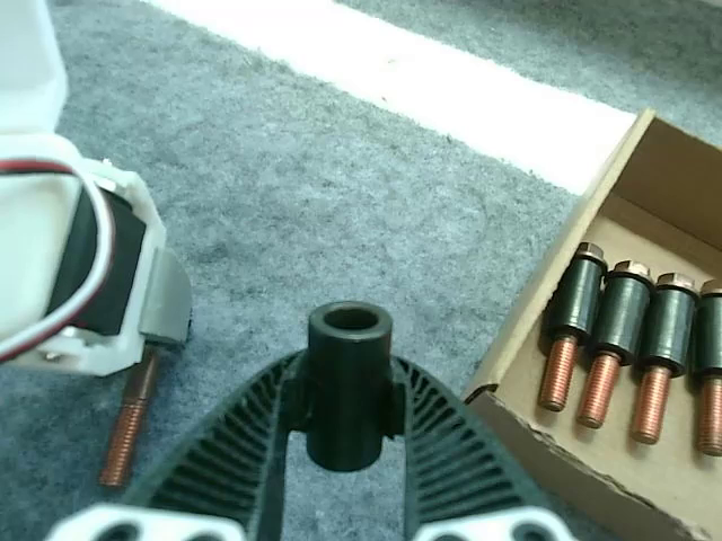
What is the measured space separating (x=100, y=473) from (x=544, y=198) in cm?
22.3

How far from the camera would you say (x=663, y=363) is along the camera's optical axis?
0.20 m

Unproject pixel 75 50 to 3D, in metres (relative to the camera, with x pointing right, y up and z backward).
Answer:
(-0.159, 0.118, -0.271)

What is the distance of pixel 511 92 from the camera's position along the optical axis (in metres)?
0.29

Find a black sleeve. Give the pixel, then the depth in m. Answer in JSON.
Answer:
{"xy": [349, 384], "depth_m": 0.107}

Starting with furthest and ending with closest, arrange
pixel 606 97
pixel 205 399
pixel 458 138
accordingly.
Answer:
pixel 606 97 > pixel 458 138 > pixel 205 399

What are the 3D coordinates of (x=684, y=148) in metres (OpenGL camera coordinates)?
(0.136, 0.054, -0.224)

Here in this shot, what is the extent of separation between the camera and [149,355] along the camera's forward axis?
187mm

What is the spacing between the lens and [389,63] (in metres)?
0.29

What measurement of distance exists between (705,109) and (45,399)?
0.37 meters

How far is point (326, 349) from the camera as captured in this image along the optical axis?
105 millimetres

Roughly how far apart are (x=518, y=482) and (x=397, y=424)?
0.117 ft

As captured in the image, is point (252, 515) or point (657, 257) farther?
point (657, 257)

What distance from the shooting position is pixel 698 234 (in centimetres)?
25.1

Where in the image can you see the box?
(529,420)

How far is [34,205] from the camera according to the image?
0.369 feet

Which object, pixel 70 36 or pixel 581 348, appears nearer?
pixel 581 348

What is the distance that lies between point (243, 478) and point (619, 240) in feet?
0.72

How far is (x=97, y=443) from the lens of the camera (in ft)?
0.59
